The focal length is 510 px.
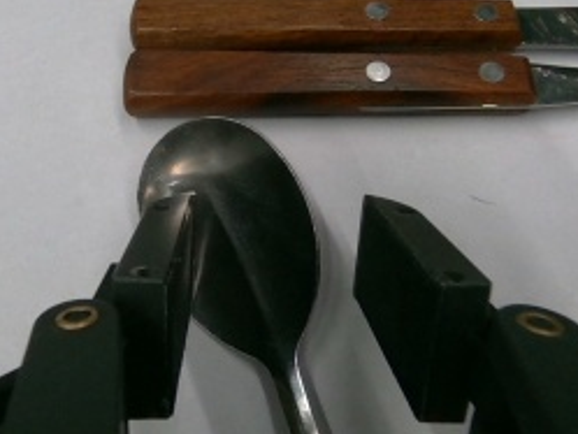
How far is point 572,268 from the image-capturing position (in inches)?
4.59

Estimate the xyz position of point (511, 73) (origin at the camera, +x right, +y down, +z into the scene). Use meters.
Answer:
(0.051, -0.034, 0.123)

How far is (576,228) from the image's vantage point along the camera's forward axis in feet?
0.39

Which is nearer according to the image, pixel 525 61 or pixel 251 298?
pixel 251 298

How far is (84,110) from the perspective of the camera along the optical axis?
0.407ft

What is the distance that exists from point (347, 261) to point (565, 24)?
0.09m

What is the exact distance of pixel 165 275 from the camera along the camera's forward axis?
0.07 metres

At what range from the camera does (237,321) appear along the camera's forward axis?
0.304 feet

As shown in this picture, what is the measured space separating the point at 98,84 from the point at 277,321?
0.260 feet

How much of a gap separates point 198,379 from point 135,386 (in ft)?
0.12

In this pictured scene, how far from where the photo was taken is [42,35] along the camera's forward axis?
0.435ft

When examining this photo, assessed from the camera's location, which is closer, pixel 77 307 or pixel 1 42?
pixel 77 307

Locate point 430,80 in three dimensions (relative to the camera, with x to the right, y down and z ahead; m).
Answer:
(0.032, -0.032, 0.121)

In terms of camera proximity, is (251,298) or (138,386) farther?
(251,298)

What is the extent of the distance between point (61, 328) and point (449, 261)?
5.3 cm

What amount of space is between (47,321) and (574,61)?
0.14 m

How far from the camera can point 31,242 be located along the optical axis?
0.11 meters

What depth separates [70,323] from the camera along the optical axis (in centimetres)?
6.0

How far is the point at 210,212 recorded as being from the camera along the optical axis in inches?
3.68

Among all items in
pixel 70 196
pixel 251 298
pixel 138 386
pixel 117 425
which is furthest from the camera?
pixel 70 196

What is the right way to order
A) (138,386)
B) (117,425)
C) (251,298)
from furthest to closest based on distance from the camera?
(251,298) > (138,386) > (117,425)

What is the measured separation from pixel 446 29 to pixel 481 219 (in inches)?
1.85

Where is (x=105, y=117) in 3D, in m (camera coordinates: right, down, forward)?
(-0.047, -0.026, 0.124)
